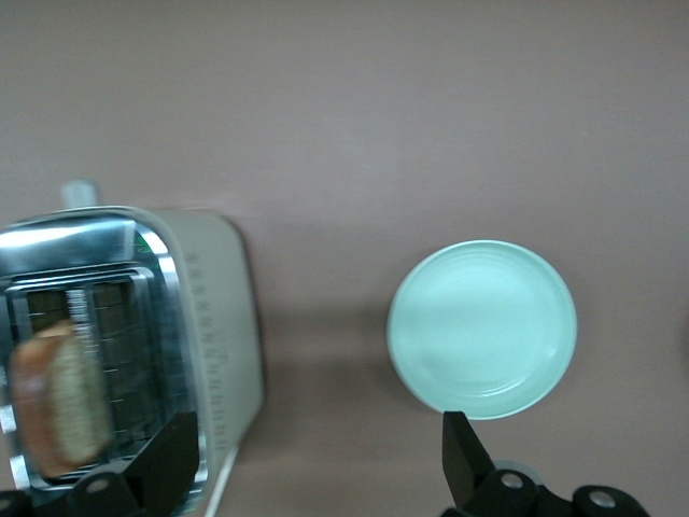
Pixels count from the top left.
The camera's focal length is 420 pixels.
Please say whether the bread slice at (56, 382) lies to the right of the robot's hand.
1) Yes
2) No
2) No
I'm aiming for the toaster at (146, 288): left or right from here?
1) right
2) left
2) left
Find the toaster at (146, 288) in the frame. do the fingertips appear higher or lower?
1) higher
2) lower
2) lower
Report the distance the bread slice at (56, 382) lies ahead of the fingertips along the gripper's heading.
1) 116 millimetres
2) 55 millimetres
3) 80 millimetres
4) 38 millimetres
1) 116 millimetres
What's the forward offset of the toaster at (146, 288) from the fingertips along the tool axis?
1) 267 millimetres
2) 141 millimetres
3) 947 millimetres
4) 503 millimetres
2) 141 millimetres
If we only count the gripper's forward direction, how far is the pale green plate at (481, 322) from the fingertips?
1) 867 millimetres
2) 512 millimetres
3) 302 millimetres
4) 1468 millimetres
3) 302 millimetres
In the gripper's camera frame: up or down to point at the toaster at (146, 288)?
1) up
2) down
1) up
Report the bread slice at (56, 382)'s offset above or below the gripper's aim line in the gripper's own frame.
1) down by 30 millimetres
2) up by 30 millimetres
1) down by 30 millimetres
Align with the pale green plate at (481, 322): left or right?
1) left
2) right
2) right
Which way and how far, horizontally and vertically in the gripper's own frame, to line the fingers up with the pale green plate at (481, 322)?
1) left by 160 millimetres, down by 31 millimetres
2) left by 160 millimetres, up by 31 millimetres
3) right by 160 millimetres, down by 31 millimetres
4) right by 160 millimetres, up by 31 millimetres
3) right by 160 millimetres, down by 31 millimetres
